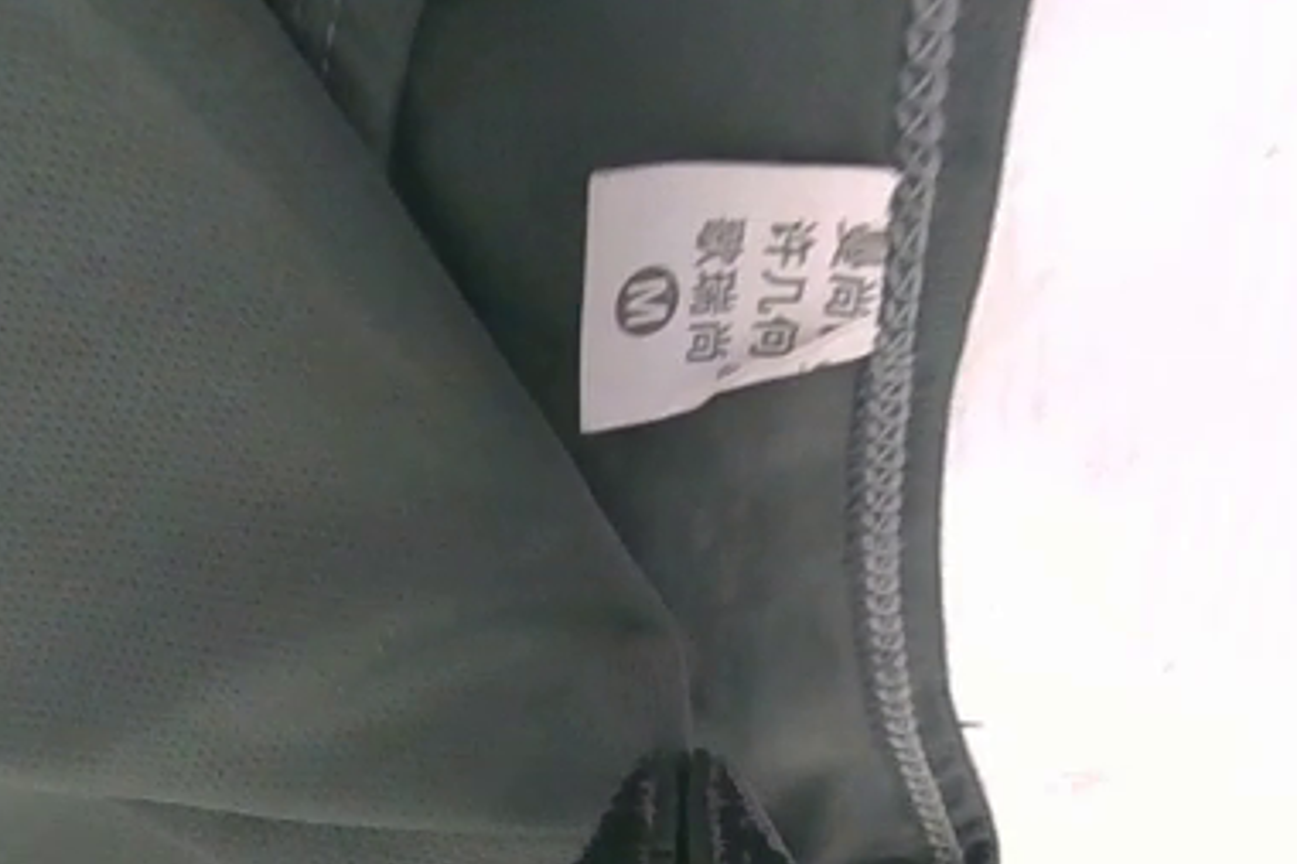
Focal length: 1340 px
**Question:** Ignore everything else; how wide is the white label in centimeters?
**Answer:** 2.6 cm

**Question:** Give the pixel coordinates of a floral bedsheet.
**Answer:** not found

